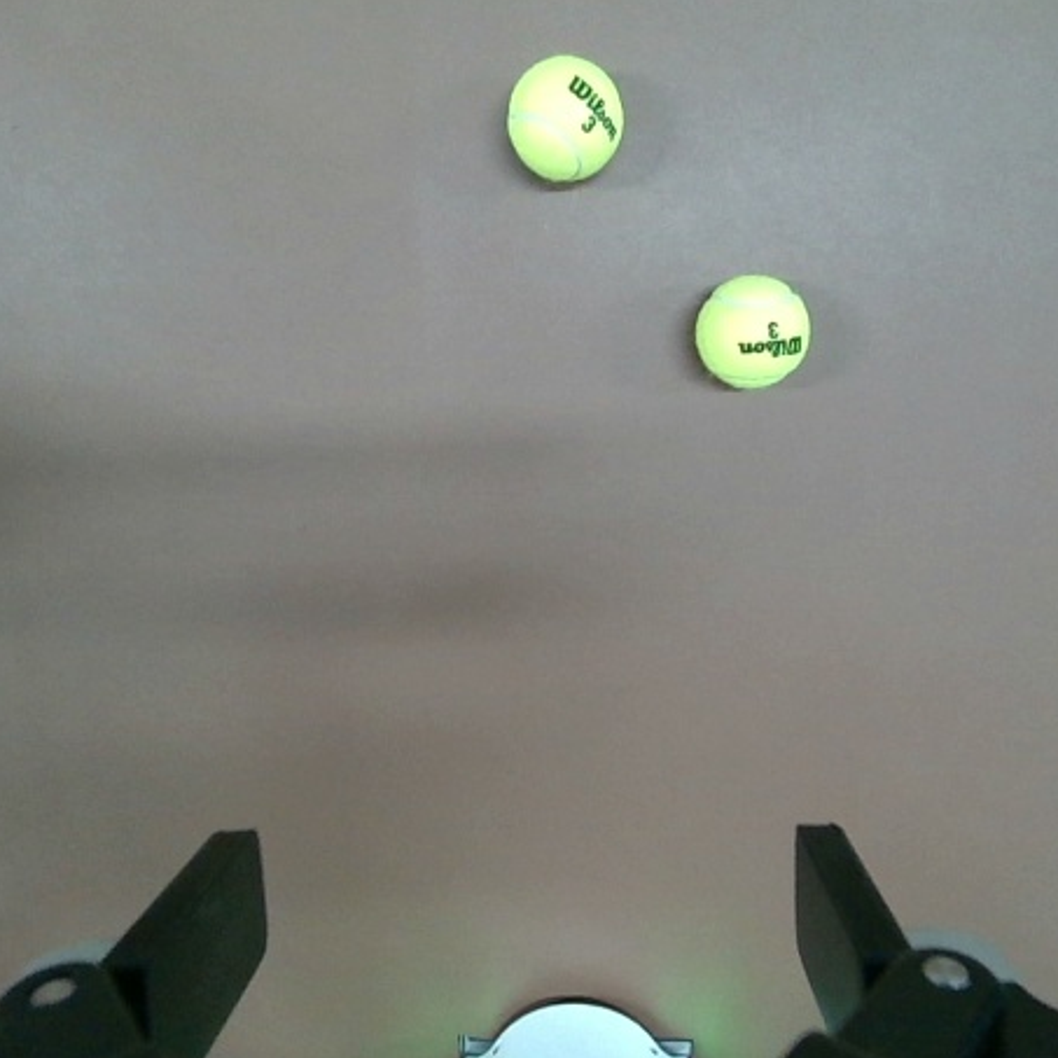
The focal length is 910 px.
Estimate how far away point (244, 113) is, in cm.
56.3
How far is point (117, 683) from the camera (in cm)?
65.7
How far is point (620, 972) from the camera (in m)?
0.708
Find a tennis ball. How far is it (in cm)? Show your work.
Pixel: (566, 117)
Edge pixels: (507, 119), (622, 119)
Span in pixels = 622 - 507 = 115 px
Actual span ≈ 6.5 cm
Depth = focal length · actual span / span in pixels = 910 · 6.5 / 115 = 51.4 cm
